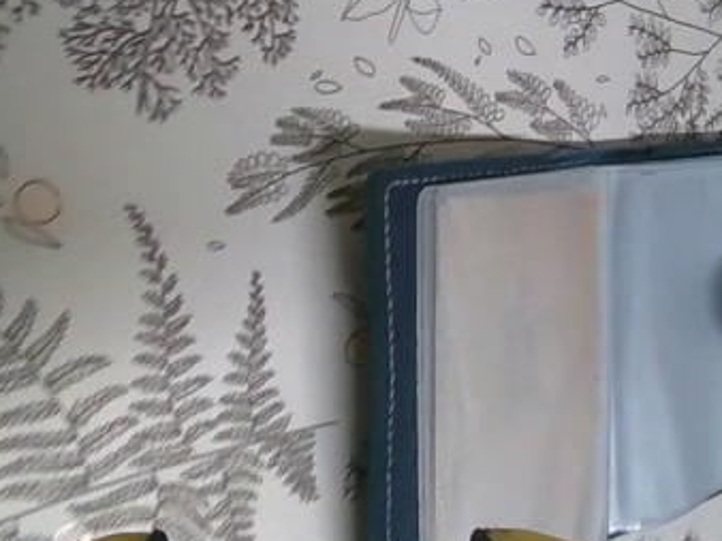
For my depth test, please say which of the spot at pixel column 676, row 338 and the beige card @ column 518, row 347 is the farther object.
A: the beige card @ column 518, row 347
B: the spot at pixel column 676, row 338
B

how far away is the spot at pixel column 359, row 441 from the camera in this shot
A: 89 millimeters
B: 178 millimeters
C: 718 millimeters
D: 357 millimeters
B

how far is it the spot at pixel column 381, row 430 to the beige card @ column 518, row 347
A: 81 millimeters
B: 41 millimeters
B

How much distance lies between the spot at pixel column 507, row 133 and the spot at pixel column 541, row 319, point to point?
A: 44 millimeters
B: 70 millimeters
C: 28 millimeters
A

how about the spot at pixel column 507, row 133, is it farther than 100 millimeters from the camera
A: Yes
B: No
A

depth check: the spot at pixel column 381, row 430 beyond the spot at pixel column 626, row 437?
A: Yes
B: No
B

